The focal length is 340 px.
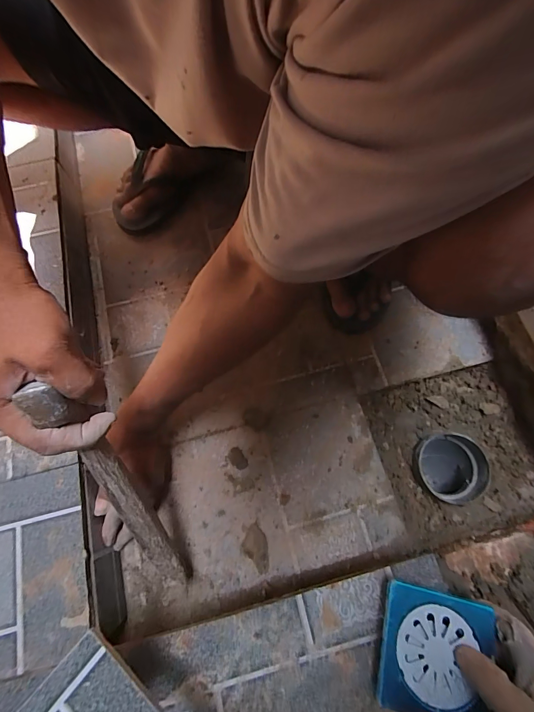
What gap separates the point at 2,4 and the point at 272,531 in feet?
2.061

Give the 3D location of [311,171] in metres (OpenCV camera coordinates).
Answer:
(0.021, -0.087, 0.158)

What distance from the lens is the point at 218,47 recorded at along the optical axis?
174 mm

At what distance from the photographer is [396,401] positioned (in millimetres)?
527

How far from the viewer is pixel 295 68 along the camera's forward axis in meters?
0.136

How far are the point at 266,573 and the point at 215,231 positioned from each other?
0.538 meters

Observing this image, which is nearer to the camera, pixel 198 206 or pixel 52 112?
pixel 52 112

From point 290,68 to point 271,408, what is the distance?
418mm

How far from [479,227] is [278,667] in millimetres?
430

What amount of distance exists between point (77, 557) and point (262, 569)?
0.220 m

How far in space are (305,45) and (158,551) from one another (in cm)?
41.2

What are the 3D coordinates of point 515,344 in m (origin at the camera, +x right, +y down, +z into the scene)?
(0.358, -0.016, 0.483)

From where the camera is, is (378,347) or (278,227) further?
(378,347)

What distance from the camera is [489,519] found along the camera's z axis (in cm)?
46.7

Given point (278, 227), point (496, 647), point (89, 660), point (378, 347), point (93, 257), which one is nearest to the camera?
point (278, 227)

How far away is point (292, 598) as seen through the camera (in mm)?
362

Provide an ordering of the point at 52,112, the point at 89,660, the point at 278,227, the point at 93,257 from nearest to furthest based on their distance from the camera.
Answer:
the point at 278,227, the point at 89,660, the point at 52,112, the point at 93,257

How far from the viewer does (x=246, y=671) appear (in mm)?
341

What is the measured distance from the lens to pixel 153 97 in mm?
261

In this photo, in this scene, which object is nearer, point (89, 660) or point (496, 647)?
point (89, 660)

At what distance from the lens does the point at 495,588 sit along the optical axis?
1.284 ft

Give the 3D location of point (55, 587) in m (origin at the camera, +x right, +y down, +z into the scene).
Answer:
(-0.229, 0.251, 0.362)

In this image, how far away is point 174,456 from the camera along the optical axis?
1.592 ft
